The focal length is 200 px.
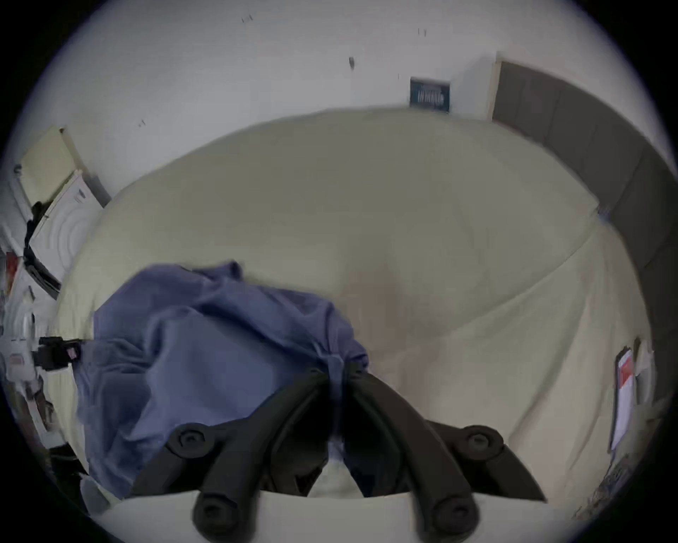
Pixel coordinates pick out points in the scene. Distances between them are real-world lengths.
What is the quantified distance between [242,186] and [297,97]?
1.840ft

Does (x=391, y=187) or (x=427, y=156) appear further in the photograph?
(x=427, y=156)

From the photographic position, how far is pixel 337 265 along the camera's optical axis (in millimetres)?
189

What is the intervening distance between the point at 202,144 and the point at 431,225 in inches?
38.66

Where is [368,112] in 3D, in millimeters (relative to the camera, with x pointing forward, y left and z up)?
(488, -90, 490)

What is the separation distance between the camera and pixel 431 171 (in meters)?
0.251

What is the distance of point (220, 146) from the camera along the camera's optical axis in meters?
0.561

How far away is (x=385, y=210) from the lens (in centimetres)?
21.7

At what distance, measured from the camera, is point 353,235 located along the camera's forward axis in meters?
0.205

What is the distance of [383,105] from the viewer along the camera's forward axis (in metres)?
0.591

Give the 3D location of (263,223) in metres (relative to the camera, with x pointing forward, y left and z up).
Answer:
(0.237, 0.096, 0.061)

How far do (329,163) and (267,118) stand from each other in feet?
1.939

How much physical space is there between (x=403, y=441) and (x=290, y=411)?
0.042m

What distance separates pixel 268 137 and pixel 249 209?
0.363 m

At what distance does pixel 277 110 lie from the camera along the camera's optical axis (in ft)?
1.932

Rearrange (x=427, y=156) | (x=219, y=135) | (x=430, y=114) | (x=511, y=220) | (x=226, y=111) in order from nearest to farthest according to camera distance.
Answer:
(x=511, y=220) < (x=427, y=156) < (x=430, y=114) < (x=226, y=111) < (x=219, y=135)

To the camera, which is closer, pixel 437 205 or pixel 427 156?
pixel 437 205

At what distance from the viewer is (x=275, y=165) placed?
32.9 centimetres

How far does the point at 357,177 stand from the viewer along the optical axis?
0.860 ft

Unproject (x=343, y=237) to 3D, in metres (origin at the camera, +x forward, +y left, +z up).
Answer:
(0.206, -0.004, 0.036)

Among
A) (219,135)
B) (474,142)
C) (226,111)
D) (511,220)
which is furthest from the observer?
(219,135)

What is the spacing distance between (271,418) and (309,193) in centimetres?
25.6

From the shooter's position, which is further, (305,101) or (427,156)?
(305,101)
